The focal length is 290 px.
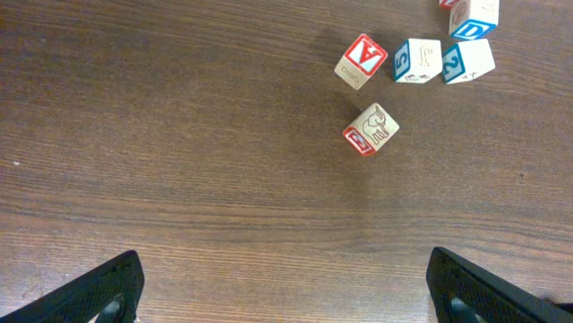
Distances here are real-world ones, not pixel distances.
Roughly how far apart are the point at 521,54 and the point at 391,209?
0.23 m

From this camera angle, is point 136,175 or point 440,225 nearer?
point 136,175

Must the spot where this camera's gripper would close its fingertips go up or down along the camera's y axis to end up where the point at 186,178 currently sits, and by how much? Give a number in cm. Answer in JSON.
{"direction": "up", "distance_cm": 2.0}

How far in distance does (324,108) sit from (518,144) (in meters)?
0.20

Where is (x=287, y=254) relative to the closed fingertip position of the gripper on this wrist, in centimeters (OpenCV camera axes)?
(0.1, 4.5, 15.4)

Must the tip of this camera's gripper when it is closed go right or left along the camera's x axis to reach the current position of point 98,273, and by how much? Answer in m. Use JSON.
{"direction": "left", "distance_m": 0.048}

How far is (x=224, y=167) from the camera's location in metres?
0.25

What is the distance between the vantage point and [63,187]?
236mm

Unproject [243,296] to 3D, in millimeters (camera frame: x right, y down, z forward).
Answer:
(-37, 111, 241)

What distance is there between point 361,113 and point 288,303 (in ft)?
0.57

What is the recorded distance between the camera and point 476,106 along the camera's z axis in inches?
11.49

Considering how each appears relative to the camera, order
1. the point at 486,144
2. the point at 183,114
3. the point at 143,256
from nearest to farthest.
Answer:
the point at 143,256, the point at 183,114, the point at 486,144

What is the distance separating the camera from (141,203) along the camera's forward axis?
242mm

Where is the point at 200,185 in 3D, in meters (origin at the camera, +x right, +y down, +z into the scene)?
(-0.075, 0.020, 0.249)

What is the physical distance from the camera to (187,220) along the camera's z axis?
0.24m

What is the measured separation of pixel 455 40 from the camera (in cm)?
30.0

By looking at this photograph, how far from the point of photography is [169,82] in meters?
0.26

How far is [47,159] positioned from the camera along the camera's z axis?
0.781ft

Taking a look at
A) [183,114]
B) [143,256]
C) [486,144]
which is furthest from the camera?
[486,144]

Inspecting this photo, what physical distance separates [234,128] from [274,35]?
9.9 cm

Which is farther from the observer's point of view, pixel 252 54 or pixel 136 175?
pixel 252 54

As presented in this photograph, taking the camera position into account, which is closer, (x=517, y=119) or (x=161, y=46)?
(x=161, y=46)

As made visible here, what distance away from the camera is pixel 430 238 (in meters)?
0.27

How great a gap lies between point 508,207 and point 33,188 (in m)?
0.42

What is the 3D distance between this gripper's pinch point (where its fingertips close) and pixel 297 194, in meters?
0.16

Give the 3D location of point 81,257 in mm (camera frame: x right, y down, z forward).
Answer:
(-165, 76, 231)

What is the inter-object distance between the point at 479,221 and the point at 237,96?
25.6 cm
